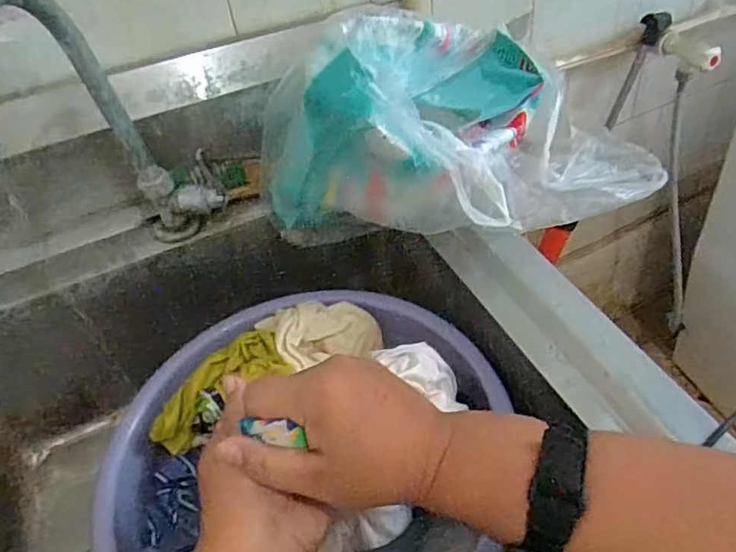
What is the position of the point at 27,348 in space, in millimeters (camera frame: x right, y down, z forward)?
(-313, 67, 573)

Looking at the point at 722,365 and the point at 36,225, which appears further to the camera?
the point at 722,365

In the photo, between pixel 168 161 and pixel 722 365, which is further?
pixel 722 365

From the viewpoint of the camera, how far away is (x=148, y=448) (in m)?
0.515

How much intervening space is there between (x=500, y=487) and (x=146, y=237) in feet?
1.384

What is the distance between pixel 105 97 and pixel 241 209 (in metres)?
0.156

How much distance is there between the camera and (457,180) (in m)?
0.469

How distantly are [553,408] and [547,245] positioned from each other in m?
0.604

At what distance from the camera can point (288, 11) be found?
1.972 feet

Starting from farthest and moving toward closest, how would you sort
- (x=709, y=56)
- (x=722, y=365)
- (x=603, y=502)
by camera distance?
(x=722, y=365) → (x=709, y=56) → (x=603, y=502)

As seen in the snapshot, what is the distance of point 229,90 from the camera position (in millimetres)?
581

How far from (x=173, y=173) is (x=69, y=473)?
1.035 feet

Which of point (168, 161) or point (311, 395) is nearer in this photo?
point (311, 395)

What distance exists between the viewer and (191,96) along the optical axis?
564 mm

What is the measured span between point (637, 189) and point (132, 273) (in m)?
0.475

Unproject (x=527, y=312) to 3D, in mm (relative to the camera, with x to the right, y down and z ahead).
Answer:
(129, 29, 467)

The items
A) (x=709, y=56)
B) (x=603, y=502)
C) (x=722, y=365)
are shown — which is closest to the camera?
(x=603, y=502)

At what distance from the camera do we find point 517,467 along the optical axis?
304 millimetres

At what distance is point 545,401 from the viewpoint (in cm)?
43.8

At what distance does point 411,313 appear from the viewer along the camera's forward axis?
0.561 metres

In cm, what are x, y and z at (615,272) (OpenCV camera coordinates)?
(53.1, -0.8, 122.4)

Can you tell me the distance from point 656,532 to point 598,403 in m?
0.136

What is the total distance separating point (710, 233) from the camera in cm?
93.4
